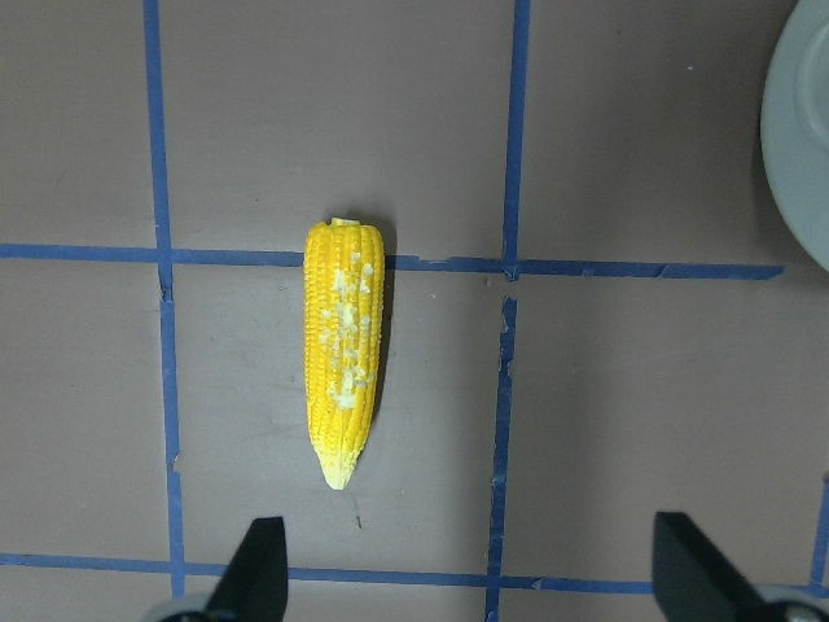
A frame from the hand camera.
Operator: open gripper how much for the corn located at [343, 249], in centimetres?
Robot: 4.7 centimetres
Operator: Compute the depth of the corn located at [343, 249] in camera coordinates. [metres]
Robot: 0.367 metres
